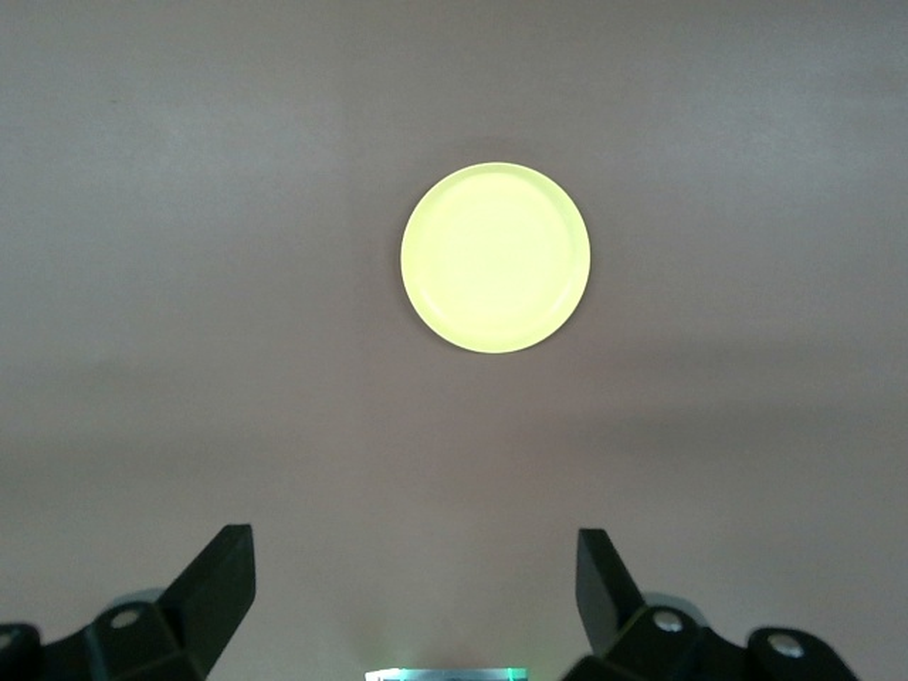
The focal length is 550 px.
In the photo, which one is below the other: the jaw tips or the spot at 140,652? The spot at 140,652
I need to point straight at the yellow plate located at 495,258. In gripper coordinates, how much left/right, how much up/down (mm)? Right: 52 mm, up: 98 mm
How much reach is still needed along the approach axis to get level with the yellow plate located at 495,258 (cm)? Approximately 39.4 cm
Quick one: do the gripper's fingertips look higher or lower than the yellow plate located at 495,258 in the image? Lower
